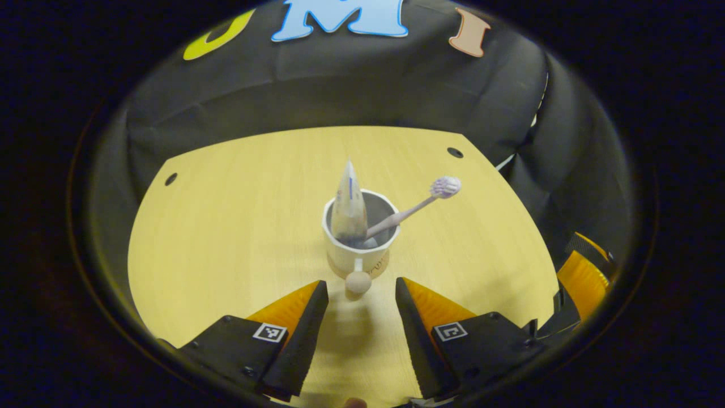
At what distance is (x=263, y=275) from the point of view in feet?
0.76

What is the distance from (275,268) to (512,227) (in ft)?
1.73

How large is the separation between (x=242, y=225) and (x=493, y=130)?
862 mm

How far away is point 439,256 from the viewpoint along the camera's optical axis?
0.29 metres

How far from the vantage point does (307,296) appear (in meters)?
0.11

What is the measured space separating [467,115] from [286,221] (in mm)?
661

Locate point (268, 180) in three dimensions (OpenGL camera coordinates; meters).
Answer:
(-0.196, 0.067, -0.338)

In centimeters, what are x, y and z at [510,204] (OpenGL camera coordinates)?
(42.3, 1.3, -38.8)

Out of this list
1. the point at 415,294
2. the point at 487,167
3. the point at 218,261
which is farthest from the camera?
the point at 487,167

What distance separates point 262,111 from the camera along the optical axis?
39.7cm

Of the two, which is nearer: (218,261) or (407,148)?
(218,261)

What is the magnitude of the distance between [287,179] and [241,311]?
29.3 cm

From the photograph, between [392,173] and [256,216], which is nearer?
[256,216]

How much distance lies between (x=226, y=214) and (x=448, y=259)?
1.395 ft

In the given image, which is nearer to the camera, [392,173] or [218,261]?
[218,261]

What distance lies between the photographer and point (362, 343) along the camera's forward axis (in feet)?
0.63

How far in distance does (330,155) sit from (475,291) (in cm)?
44.8

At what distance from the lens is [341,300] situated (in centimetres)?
23.1

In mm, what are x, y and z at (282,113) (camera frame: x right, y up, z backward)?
(-230, 312, -419)

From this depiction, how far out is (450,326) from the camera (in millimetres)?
63

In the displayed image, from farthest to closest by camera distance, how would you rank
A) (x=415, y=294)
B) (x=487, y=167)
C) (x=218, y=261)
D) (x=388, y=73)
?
(x=487, y=167) > (x=388, y=73) > (x=218, y=261) > (x=415, y=294)

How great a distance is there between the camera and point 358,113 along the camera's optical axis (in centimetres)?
46.6

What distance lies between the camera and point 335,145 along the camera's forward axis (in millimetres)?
427
